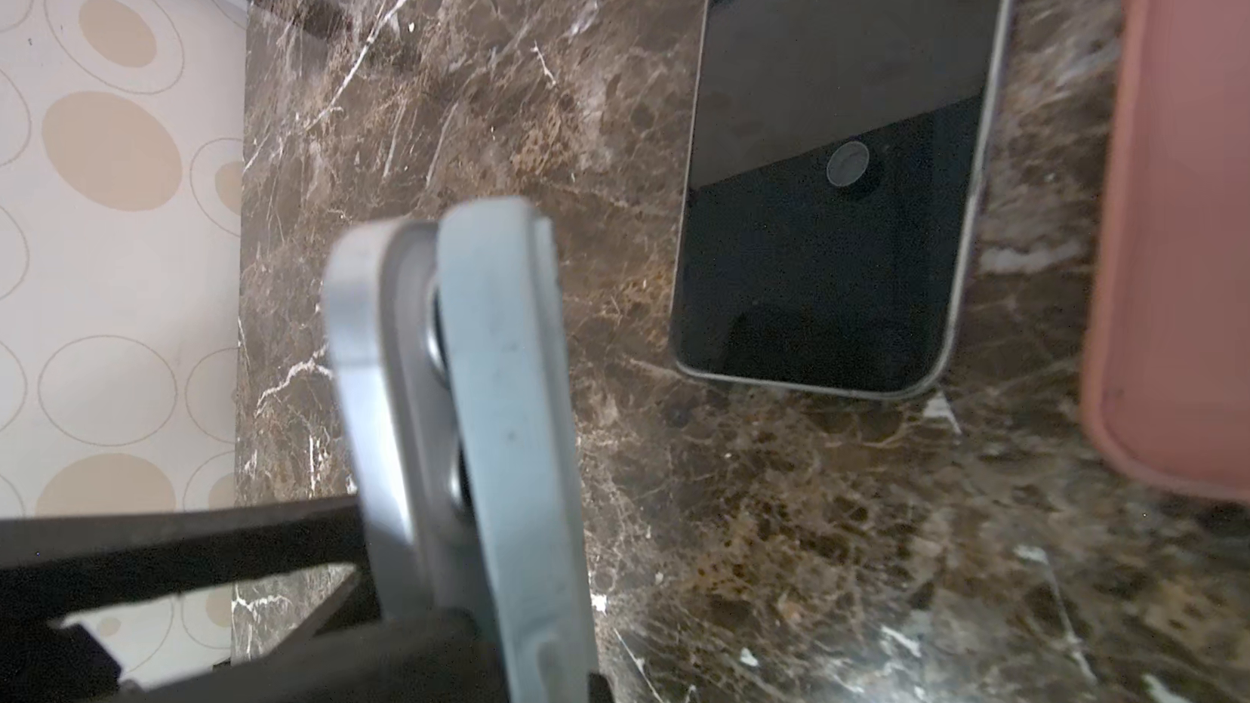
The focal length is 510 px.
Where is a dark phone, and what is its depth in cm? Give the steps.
Position in the image: (851, 57)
Edge pixels: (691, 152), (976, 185)
Span in pixels = sqrt((976 - 691)^2 + (185 - 152)^2) = 287 px
Real span: about 7.1 cm
Distance = focal length * real span / span in pixels = 510 * 7.1 / 287 = 12.6 cm
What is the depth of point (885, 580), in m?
0.12
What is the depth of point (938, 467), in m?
0.11
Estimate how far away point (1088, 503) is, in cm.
9.7
